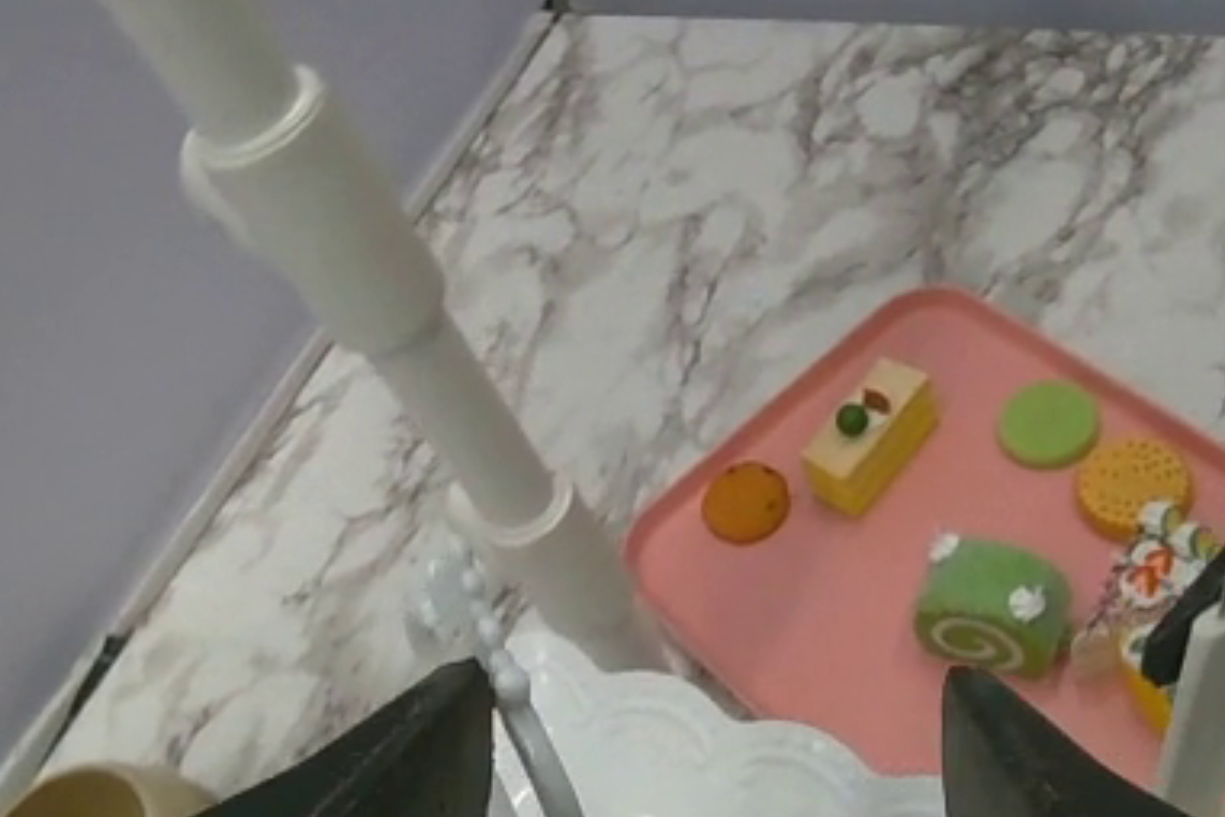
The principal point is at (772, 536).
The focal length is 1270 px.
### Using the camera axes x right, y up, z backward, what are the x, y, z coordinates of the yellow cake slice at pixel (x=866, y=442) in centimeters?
4.1, 4.1, -55.4

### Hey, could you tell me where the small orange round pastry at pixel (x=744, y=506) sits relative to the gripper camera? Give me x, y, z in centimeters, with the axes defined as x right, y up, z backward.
-1.3, 1.4, -58.8

